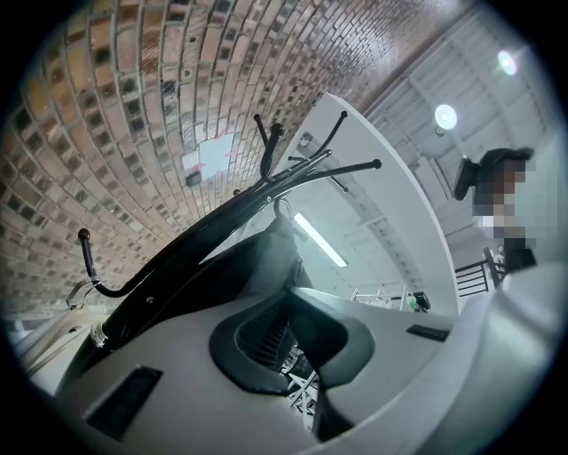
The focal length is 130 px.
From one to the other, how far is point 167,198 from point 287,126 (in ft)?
3.191

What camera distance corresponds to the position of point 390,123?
2.069 m

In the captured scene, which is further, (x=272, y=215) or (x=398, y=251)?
(x=272, y=215)

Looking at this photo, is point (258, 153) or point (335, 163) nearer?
point (258, 153)

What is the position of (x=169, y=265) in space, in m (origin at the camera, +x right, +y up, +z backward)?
(-0.150, -0.050, -0.138)

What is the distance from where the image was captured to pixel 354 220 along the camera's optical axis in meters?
1.695

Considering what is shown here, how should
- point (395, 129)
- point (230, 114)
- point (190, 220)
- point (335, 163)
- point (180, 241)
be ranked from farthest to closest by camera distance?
1. point (395, 129)
2. point (335, 163)
3. point (190, 220)
4. point (230, 114)
5. point (180, 241)

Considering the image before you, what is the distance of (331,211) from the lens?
72.81 inches

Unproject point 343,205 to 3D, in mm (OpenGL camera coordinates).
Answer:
(764, 273, -1663)

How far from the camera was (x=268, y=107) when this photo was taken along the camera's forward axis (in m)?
0.596

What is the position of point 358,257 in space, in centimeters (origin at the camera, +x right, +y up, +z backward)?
(122.5, -51.5, -204.6)

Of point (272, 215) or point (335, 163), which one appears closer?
point (335, 163)

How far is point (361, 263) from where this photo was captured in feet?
6.837

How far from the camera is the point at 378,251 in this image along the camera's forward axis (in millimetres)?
1726

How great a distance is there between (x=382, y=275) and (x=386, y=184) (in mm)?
1754

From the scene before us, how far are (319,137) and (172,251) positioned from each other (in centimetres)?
130.4

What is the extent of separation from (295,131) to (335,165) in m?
0.649

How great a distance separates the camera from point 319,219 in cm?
209.0

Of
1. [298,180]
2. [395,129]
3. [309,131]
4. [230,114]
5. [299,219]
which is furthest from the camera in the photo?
[395,129]

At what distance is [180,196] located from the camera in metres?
0.648

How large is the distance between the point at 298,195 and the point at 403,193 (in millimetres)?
1417

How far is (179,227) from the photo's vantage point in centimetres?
86.3

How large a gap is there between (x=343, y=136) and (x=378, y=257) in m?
1.762
